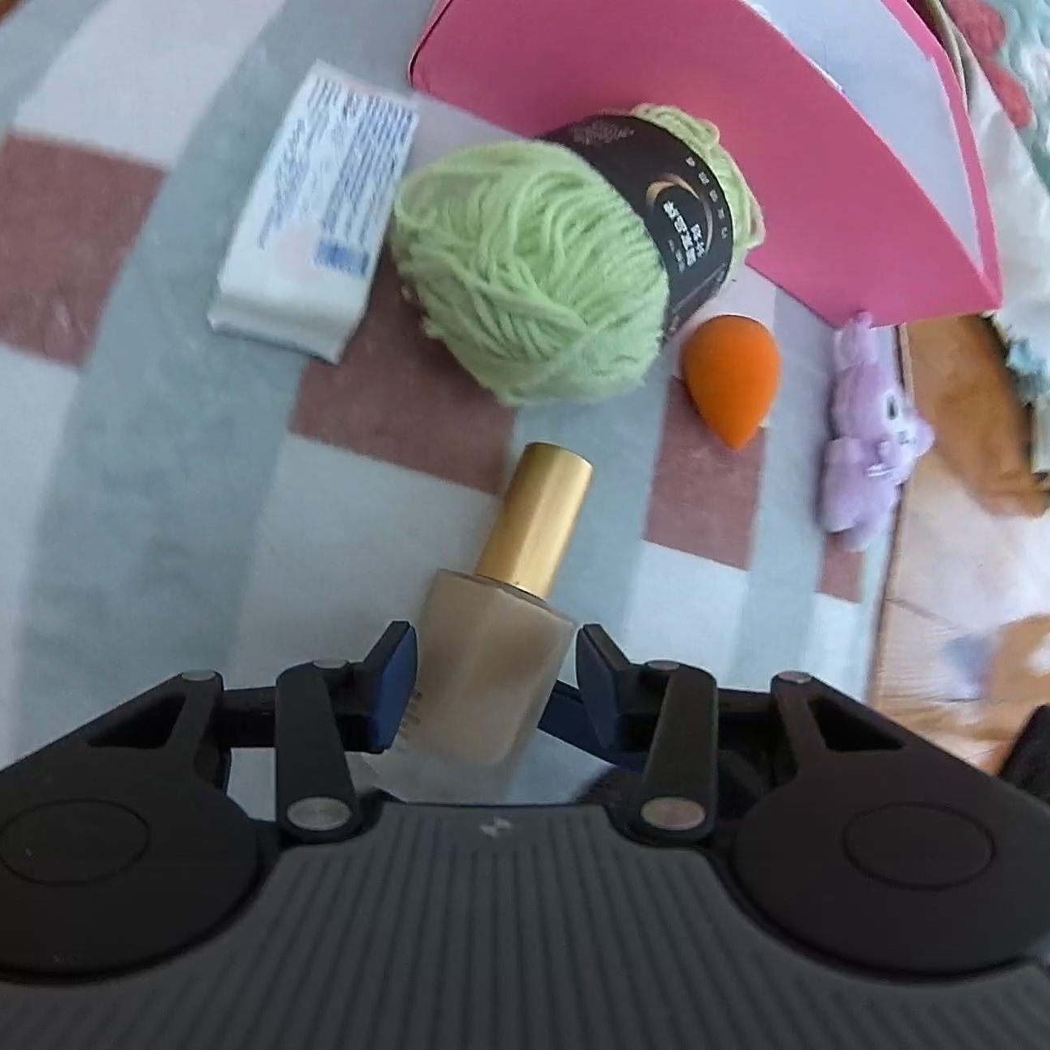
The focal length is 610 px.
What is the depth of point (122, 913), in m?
0.04
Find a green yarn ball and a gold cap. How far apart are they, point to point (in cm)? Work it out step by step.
Green yarn ball: at (552, 267), depth ~ 12.9 cm
Gold cap: at (537, 518), depth ~ 16.0 cm
Gap across the image ~ 5.7 cm
Depth gap = 16.0 - 12.9 = 3.1 cm
Total distance = sqrt(gap across the image**2 + depth gap**2) = sqrt(5.7**2 + 3.1**2) = 6.5 cm
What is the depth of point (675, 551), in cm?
23.1
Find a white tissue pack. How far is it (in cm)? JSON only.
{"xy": [317, 227], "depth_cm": 14.6}
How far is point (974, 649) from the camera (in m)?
0.46
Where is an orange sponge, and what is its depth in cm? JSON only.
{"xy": [733, 376], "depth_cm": 21.0}
